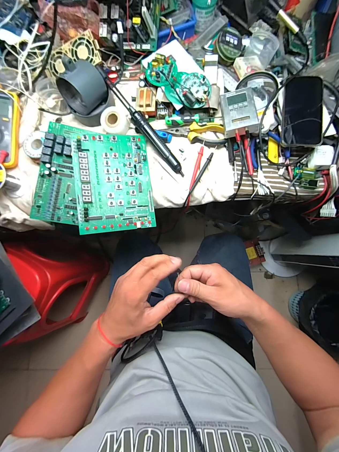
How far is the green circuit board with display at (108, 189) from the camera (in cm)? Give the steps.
Endpoints: (110, 134), (110, 231)
Real size ≈ 21.4 cm
Size in the image = 231 - 134 = 97 px
Focal length ≈ 190 px
Depth = focal length * real size / size in the image = 190 * 21.4 / 97 = 41.9 cm
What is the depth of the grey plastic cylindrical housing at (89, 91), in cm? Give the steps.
Endpoints: (62, 58), (100, 121)
Real size ≈ 16.8 cm
Size in the image = sqrt((100 - 62)^2 + (121 - 58)^2) = 74 px
Depth = focal length * real size / size in the image = 190 * 16.8 / 74 = 43.1 cm
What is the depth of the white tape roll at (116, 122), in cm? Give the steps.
Endpoints: (100, 121), (129, 121)
Real size ≈ 7.1 cm
Size in the image = 129 - 100 = 29 px
Depth = focal length * real size / size in the image = 190 * 7.1 / 29 = 46.5 cm
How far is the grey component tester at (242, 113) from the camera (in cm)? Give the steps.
Endpoints: (235, 90), (243, 134)
Real size ≈ 10.0 cm
Size in the image = sqrt((243 - 235)^2 + (134 - 90)^2) = 45 px
Depth = focal length * real size / size in the image = 190 * 10.0 / 45 = 42.2 cm
